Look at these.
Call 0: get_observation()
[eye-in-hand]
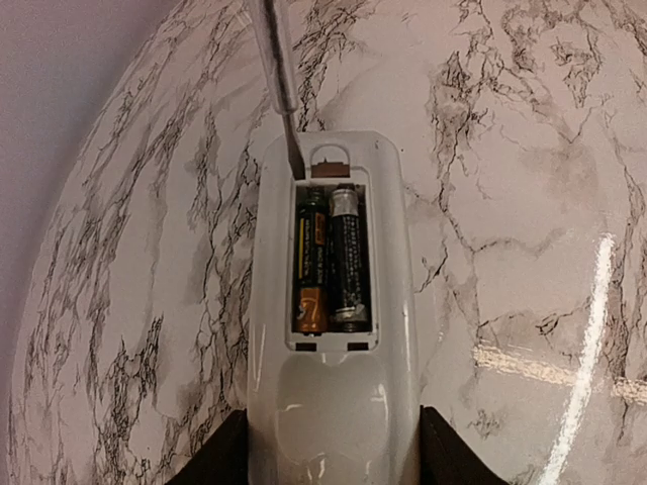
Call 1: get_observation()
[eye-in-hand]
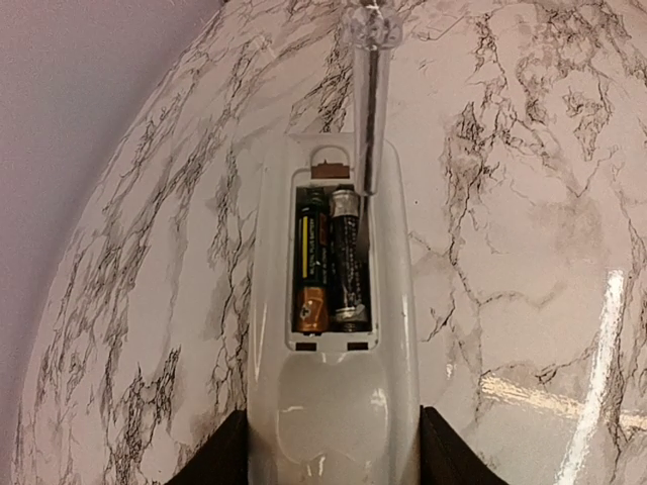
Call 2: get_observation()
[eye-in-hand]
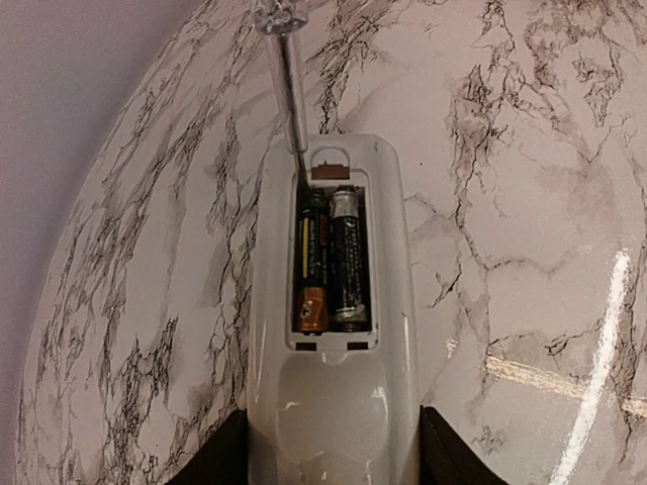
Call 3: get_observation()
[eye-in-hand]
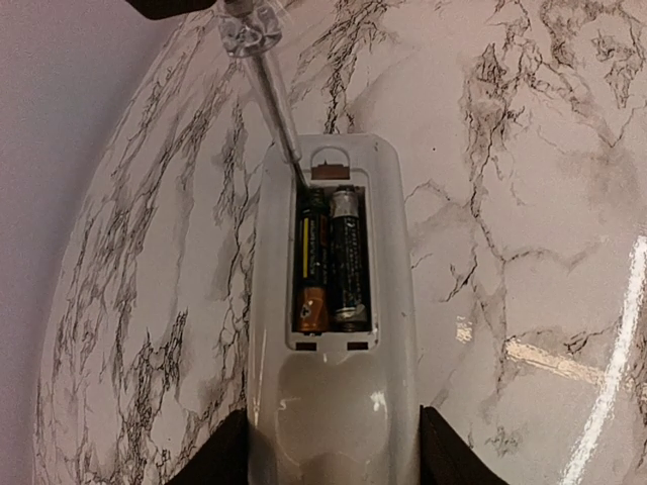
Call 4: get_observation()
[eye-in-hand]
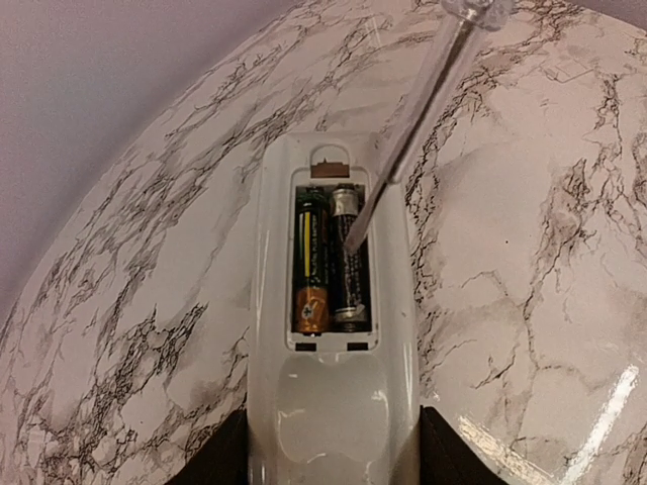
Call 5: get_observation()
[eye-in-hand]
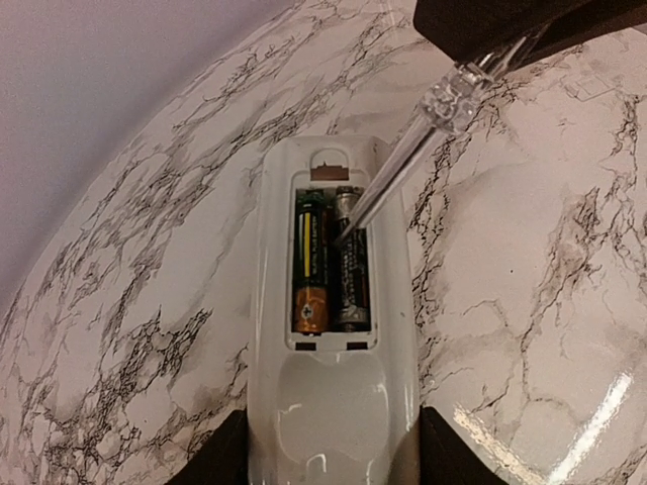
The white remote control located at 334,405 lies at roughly 8.0 cm from the camera.
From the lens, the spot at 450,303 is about 20.0 cm away.
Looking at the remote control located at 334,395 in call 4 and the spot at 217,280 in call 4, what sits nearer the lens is the remote control located at 334,395 in call 4.
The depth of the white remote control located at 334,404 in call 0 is 8.0 cm.
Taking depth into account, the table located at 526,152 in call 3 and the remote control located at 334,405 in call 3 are 17.3 cm apart.
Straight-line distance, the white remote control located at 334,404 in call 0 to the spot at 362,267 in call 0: 3.9 cm.
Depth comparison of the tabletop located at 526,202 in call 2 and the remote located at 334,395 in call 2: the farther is the tabletop.
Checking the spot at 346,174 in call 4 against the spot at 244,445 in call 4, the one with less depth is the spot at 244,445 in call 4.
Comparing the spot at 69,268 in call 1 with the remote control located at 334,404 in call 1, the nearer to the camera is the remote control located at 334,404 in call 1.
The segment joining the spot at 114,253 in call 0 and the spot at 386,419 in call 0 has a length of 31.2 cm.
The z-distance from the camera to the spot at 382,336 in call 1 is 8.7 cm.
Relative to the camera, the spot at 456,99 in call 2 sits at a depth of 21.6 cm.
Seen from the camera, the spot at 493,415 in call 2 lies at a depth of 15.0 cm.
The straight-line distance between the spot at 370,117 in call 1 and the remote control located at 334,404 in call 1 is 6.9 cm.
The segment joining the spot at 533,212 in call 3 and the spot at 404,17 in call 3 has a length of 19.6 cm.
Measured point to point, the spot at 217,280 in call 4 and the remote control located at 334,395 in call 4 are 19.3 cm apart.
